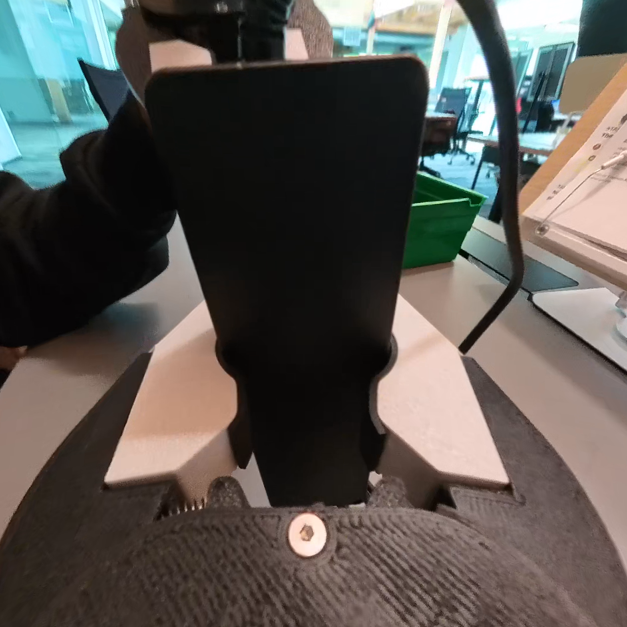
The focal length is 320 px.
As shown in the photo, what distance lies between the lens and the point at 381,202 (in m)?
0.062

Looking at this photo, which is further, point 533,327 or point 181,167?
point 533,327

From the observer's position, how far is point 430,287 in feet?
1.479

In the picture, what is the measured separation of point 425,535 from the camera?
50mm

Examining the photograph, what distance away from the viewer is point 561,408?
11.24 inches

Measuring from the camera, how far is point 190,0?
14.2 cm

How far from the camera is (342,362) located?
0.087 m

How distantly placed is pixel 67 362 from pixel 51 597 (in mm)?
319

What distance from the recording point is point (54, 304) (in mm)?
301

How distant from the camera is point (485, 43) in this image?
2.44 inches

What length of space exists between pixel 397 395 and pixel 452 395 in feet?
0.044

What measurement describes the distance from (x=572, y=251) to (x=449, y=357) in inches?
12.43

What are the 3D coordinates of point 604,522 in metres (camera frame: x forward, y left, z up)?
(0.212, -0.186, -0.133)

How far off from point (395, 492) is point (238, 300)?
51mm

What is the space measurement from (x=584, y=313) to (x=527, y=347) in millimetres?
122

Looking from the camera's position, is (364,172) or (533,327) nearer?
(364,172)

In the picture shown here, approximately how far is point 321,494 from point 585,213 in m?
0.370

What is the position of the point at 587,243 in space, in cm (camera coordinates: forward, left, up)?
(31.0, -26.0, 6.7)

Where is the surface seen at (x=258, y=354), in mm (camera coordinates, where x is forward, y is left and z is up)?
(85, 15, -11)

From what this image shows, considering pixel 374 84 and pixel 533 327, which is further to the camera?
pixel 533 327

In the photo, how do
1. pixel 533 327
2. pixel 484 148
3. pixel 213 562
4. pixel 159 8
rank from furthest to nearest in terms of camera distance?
pixel 484 148, pixel 533 327, pixel 159 8, pixel 213 562

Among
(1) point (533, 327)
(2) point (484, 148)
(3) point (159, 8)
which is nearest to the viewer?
(3) point (159, 8)

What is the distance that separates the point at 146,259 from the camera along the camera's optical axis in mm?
314
